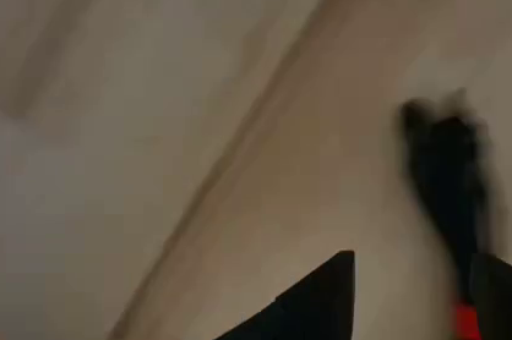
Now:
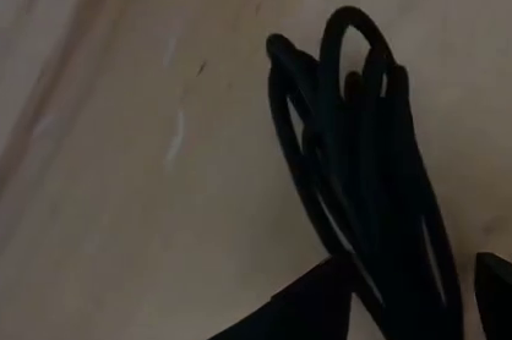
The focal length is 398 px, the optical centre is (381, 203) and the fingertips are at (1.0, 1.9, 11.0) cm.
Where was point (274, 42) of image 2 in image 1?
[406, 108]
